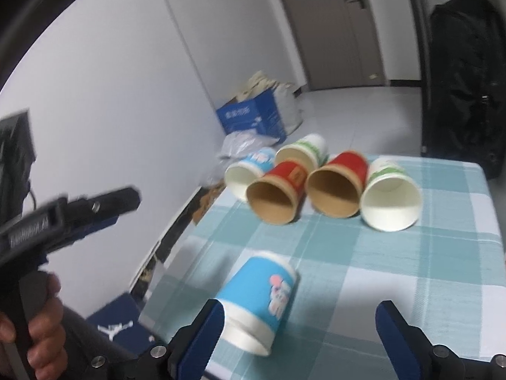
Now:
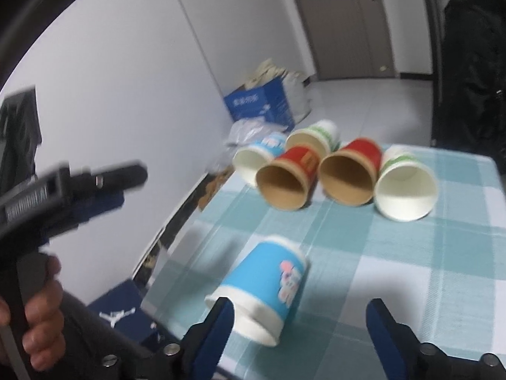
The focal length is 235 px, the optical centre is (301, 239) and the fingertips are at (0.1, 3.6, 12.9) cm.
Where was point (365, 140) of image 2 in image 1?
[352, 153]
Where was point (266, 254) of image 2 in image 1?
[257, 269]
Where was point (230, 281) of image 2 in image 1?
[224, 296]
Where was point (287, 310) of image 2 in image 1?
[277, 322]
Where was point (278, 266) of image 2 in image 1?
[268, 280]
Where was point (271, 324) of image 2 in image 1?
[263, 335]
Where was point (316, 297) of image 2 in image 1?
[305, 309]
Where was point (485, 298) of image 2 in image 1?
[472, 303]
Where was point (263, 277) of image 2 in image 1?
[254, 291]
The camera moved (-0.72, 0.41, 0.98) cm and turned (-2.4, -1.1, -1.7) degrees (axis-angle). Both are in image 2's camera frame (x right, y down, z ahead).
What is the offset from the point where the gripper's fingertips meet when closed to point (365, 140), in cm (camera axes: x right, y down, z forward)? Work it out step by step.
In image 1: (352, 153)
Lens distortion: too large to triangulate
Depth by eye: about 28.5 cm
Right of the camera: about 8.6 cm
Down from the camera: about -13.2 cm
Offset = (right, down, depth) - fingertips = (8.6, -13.2, 28.5) - (0.1, 3.6, 12.9) = (8.5, -16.8, 15.6) cm
Would the fingertips close on that exact spot? no
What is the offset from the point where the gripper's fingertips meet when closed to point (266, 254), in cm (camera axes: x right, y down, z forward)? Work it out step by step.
In image 1: (257, 269)
Lens distortion: small
Corrected for the turn = (257, 269) rotated by (2.4, 1.1, 1.7) degrees = (261, 258)
Parallax in x = 261 - 266 = -5 px, too small to triangulate
Depth by eye: about 19.9 cm
Right of the camera = (x - centre x) * depth / focal length = (266 - 301) * 19.9 / 235 = -3.0 cm
Down from the camera = (y - centre y) * depth / focal length = (254 - 239) * 19.9 / 235 = 1.3 cm
Offset = (right, down, depth) - fingertips = (-3.0, 1.3, 19.9) - (0.1, 3.6, 12.9) = (-3.1, -2.3, 7.0) cm
Would the fingertips close on that exact spot? no
